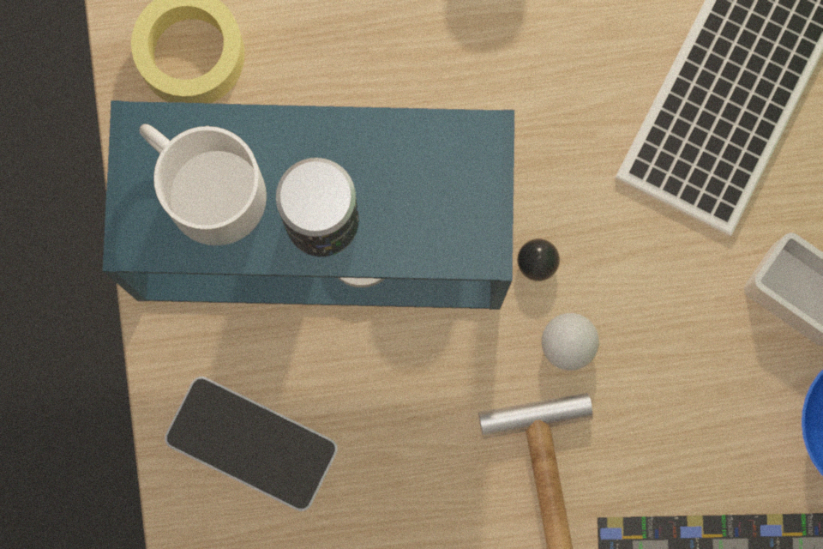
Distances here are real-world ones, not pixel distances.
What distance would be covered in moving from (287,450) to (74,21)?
110.6 centimetres

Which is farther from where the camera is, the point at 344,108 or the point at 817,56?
the point at 817,56

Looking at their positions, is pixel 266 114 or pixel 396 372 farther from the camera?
pixel 396 372

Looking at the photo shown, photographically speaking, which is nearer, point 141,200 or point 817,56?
point 141,200

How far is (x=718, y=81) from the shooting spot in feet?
6.069

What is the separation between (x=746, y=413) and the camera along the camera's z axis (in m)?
1.819

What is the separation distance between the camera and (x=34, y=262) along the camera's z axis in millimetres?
2639

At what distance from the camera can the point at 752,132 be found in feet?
6.054

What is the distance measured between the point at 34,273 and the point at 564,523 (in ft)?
3.705

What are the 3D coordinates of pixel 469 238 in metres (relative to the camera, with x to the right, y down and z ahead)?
(0.052, -0.033, 1.629)

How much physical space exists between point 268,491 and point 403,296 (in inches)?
9.23

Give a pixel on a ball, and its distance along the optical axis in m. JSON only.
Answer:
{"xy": [538, 259], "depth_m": 1.797}

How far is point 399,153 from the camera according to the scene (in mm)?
1640

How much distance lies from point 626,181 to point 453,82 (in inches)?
7.98

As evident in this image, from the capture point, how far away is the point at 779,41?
1.856 m

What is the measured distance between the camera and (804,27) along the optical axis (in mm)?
1861

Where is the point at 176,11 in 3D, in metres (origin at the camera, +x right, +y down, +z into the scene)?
(-0.237, -0.265, 1.840)

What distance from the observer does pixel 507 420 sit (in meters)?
1.791
